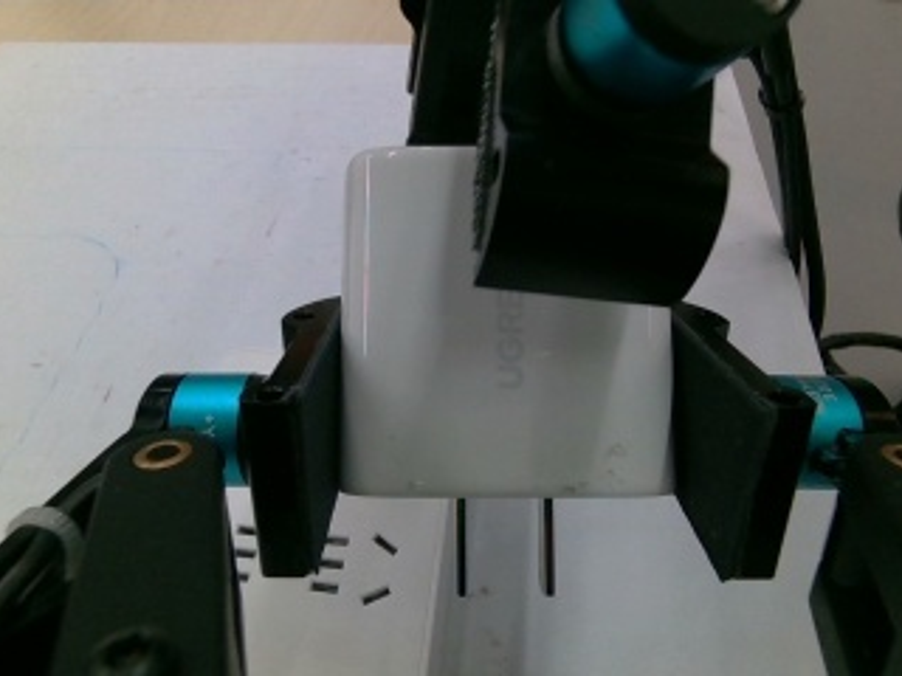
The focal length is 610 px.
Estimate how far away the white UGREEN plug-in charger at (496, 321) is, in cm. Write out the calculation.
Real size ≈ 4.3 cm
Edge pixels: (345, 321), (669, 321)
Apparent size = 669 - 345 = 324 px
Distance from the camera = focal length * real size / apparent size = 610 * 4.3 / 324 = 8.1 cm
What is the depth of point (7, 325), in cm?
26.6
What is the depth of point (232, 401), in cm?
7.3
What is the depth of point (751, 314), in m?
0.247
